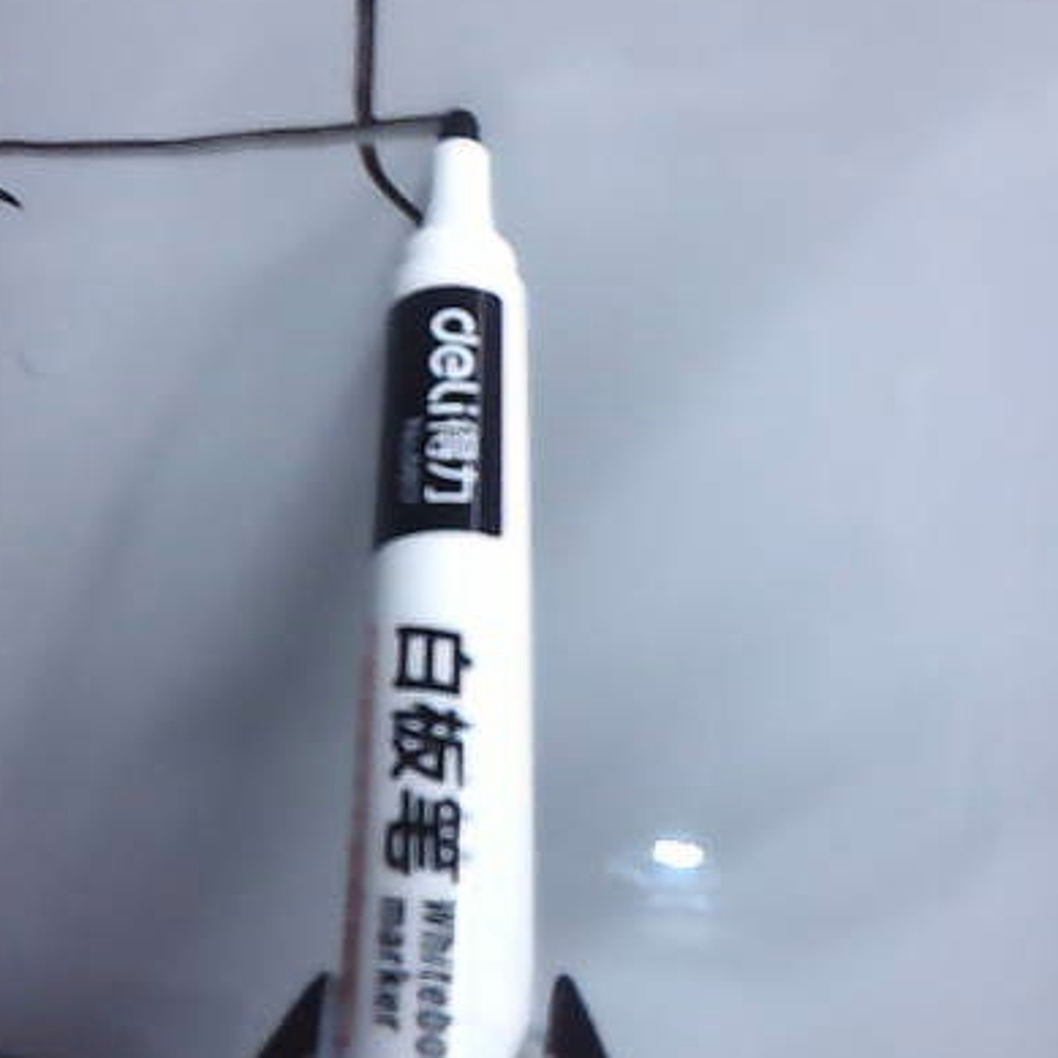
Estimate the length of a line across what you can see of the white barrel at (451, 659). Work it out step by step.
Real size ≈ 1.4 cm
Endpoints: (372, 653), (535, 667)
Size in pixels = √((535 − 372)² + (667 − 653)²) = 164 px
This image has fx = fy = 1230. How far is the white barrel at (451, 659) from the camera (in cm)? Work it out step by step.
Distance = focal length × real size / size in pixels = 1230 × 1.4 / 164 = 10.5 cm
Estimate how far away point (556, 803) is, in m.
0.231
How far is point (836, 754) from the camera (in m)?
0.201
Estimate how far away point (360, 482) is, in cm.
18.8
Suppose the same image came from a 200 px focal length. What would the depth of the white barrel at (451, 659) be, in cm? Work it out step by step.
Distance = focal length × real size / size in pixels = 200 × 1.4 / 164 = 1.7 cm
